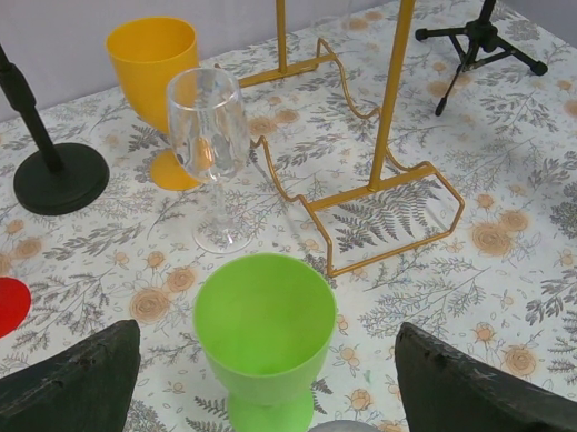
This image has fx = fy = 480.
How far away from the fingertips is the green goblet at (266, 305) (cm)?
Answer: 18.6 cm
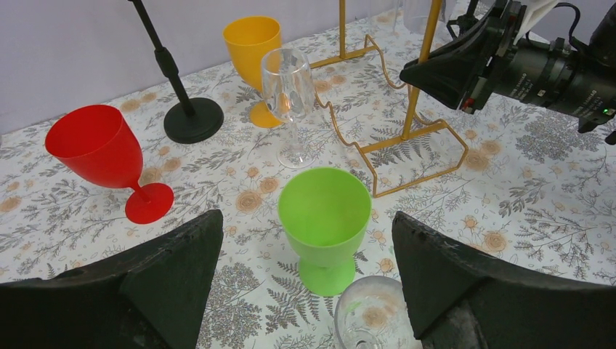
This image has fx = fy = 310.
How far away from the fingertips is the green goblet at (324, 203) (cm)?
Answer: 18.3 cm
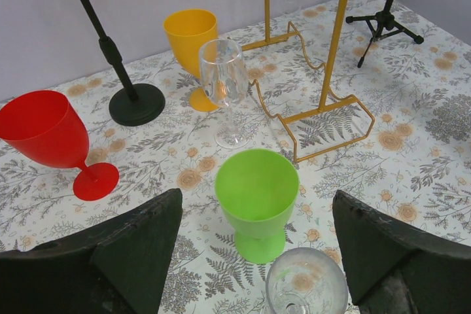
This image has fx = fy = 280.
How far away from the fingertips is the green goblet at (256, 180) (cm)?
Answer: 18.6 cm
